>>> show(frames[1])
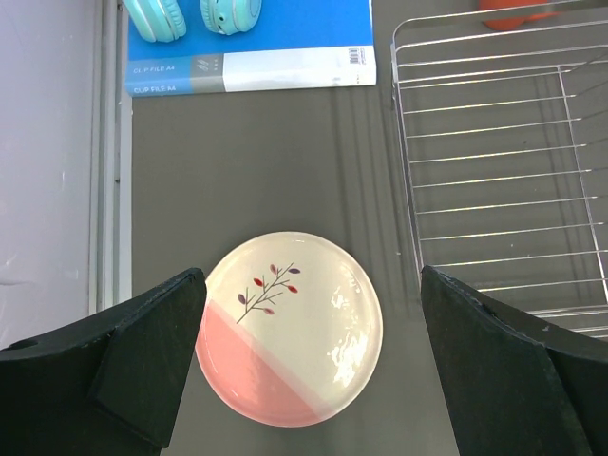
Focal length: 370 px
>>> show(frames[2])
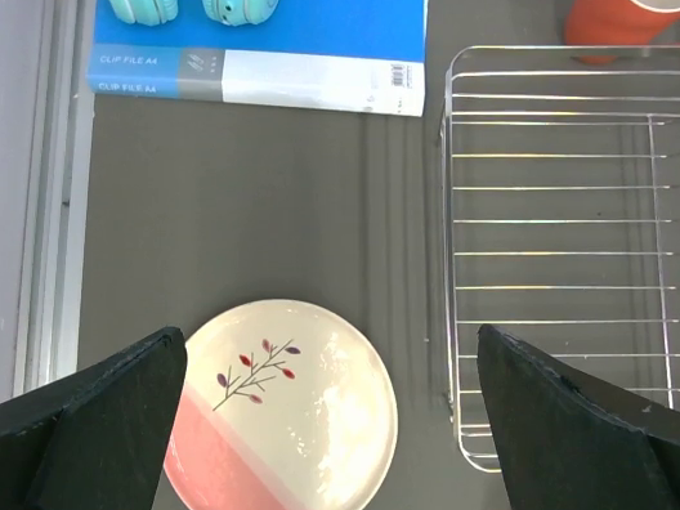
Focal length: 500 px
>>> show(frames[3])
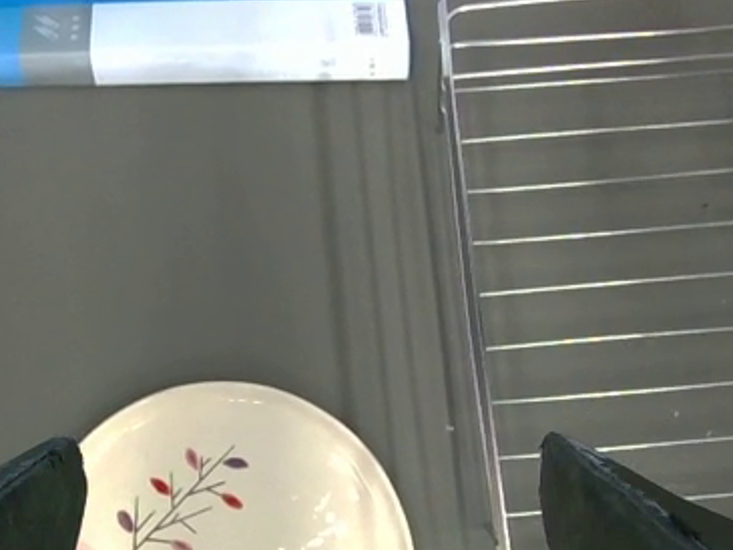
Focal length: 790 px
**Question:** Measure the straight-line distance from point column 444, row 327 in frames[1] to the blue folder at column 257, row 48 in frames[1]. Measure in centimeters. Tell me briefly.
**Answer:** Just about 44.3 centimetres.

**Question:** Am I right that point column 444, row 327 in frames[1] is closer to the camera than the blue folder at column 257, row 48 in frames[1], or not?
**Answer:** Yes.

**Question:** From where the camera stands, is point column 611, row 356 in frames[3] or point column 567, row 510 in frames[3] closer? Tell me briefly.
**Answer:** Point column 567, row 510 in frames[3] is nearer the lens.

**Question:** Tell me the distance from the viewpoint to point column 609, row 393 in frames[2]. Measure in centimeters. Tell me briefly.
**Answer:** Depth: 9.3 centimetres.

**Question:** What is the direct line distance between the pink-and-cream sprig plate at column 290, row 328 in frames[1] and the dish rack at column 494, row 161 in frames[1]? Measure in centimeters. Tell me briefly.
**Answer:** 30.9 centimetres or so.

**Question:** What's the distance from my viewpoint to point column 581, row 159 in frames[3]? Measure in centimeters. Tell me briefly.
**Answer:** It's roughly 49.1 centimetres from the lens.

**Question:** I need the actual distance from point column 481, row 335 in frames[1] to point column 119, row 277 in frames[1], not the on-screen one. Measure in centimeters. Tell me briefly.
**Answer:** Looks like 45.9 centimetres.

